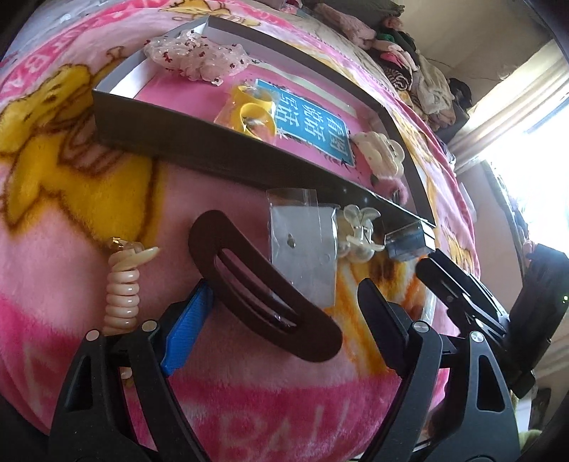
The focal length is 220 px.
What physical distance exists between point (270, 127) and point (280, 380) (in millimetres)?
177

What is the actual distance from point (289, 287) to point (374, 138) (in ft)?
0.654

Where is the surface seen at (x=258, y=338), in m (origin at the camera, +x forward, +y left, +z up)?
(0.110, 0.014, -0.062)

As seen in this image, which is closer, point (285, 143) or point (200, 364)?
point (200, 364)

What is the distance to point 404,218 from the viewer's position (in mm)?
170

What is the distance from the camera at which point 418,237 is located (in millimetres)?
167

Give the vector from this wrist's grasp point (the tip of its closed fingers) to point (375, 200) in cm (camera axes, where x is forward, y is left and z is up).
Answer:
(1.5, -6.5, 5.3)

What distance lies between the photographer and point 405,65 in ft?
3.520

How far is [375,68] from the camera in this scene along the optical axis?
0.833 metres

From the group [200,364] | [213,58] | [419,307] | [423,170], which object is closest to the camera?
[200,364]

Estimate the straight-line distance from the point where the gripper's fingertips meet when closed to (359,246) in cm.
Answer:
5.6

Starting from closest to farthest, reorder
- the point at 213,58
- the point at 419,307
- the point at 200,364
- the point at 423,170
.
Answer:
the point at 200,364 < the point at 213,58 < the point at 419,307 < the point at 423,170

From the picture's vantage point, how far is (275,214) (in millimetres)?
124

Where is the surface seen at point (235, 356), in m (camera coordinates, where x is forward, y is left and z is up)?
(0.100, 0.026, -0.069)

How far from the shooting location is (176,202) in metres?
0.113

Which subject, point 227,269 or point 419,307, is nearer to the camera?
point 227,269

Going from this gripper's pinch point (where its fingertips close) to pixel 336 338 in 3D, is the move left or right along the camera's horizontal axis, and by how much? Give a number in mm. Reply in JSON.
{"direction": "right", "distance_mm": 29}

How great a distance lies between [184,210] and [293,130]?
123 mm

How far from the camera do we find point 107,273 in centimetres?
8.0

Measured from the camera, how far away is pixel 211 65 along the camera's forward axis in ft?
0.398

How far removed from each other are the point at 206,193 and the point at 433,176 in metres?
0.496

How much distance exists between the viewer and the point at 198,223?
11.0cm

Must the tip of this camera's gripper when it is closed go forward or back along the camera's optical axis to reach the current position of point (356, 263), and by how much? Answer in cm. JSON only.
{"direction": "forward", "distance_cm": 3.8}

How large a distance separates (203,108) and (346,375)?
227 mm

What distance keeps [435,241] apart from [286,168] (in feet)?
0.829

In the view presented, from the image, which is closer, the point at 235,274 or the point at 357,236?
the point at 235,274

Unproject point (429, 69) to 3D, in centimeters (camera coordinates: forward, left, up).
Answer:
(115.6, -120.5, 130.5)
